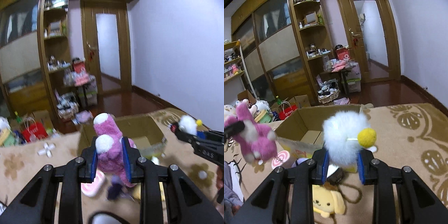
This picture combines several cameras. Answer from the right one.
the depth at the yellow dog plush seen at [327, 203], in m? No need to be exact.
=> 0.15m or so.
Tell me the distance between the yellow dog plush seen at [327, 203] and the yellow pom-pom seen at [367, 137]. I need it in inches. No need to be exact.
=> 7in or so.
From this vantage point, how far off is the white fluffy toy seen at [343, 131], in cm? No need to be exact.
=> That's 9cm.
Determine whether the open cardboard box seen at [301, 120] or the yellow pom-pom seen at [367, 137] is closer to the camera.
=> Going with the yellow pom-pom.
